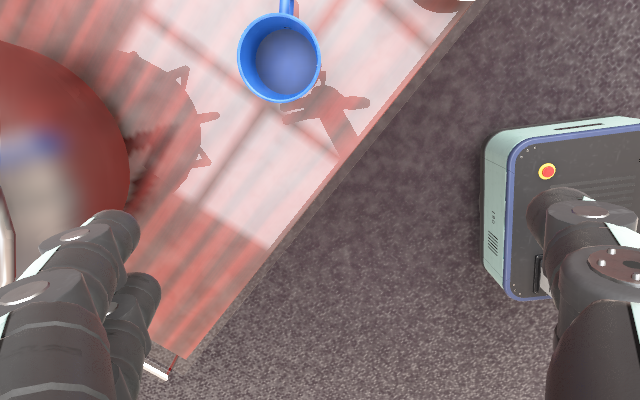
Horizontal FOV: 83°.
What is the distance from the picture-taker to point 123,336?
119 mm

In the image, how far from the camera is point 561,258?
0.338 ft

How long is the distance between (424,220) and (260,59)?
3.487 feet

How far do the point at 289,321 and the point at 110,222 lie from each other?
1.48 m

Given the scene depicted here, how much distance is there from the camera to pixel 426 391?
64.59 inches

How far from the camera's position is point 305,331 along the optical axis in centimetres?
154.0

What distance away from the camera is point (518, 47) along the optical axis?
3.856 ft

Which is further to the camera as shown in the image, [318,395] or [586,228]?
[318,395]

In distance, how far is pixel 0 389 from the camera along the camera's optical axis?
0.05 metres

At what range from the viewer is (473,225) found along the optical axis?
1.38 meters

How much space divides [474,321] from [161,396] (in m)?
1.45

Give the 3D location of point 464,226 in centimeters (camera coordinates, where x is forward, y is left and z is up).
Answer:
(137.9, -55.6, -10.2)

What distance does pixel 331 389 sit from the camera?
1641 mm

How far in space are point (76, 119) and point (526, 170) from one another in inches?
42.60

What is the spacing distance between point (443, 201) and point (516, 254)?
31.5 cm

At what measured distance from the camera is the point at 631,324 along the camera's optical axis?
0.07 metres

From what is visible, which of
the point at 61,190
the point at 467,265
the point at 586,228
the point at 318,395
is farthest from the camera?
the point at 318,395

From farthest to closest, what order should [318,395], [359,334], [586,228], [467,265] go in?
[318,395] > [359,334] > [467,265] > [586,228]

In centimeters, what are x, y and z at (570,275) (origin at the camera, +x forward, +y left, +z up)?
(8.5, -5.9, -1.8)

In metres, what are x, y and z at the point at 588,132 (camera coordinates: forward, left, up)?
(1.007, -0.754, 0.190)

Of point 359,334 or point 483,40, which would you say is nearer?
point 483,40

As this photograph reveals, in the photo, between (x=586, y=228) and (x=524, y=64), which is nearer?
(x=586, y=228)

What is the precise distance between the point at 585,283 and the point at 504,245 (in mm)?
1179
